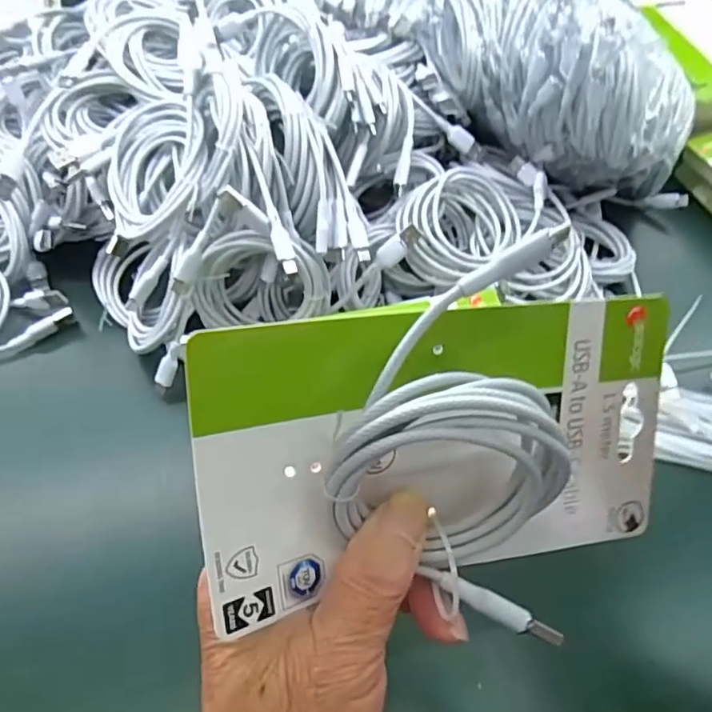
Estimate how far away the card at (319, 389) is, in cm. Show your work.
Edge pixels: (194, 489), (656, 425)
Real size ≈ 15.8 cm
Size in the image = √((656 − 194)² + (489 − 425)²) = 466 px
Focal length ≈ 620 px
Distance = focal length × real size ÷ size in the image = 620 × 15.8 ÷ 466 = 21.0 cm
